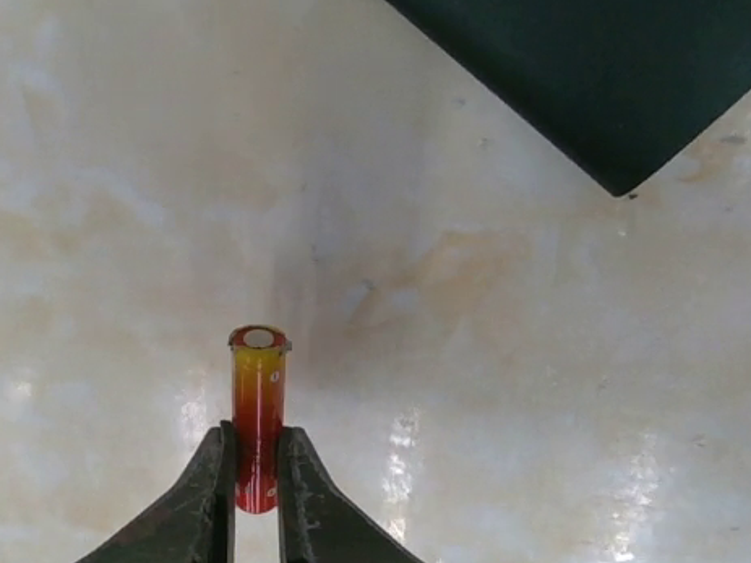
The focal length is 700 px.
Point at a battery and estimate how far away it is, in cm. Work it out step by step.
Location: (258, 411)
Edges: (259, 324), (267, 511)
Size in pixels = √((267 − 259)² + (511 − 324)²) = 187 px
Physical size ≈ 3.5 cm
Distance from the camera = focal length × physical size ÷ size in pixels = 700 × 3.5 ÷ 187 = 13.1 cm
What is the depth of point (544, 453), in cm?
15.3
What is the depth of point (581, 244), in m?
0.126
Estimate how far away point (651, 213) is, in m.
0.120
